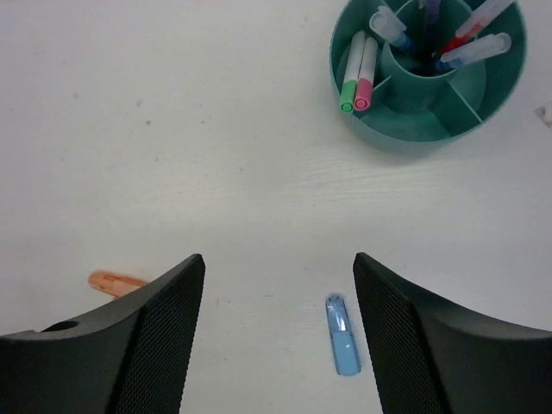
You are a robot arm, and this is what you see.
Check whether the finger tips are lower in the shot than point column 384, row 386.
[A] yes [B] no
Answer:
[B]
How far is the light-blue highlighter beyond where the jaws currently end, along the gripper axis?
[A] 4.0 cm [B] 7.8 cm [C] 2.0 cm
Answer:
[A]
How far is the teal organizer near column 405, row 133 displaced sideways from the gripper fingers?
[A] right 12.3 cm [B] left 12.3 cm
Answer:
[A]
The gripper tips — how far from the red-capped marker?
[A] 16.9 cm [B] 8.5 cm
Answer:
[A]
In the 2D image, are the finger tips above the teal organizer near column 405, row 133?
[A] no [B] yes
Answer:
[A]
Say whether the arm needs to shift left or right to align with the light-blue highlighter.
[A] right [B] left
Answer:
[A]
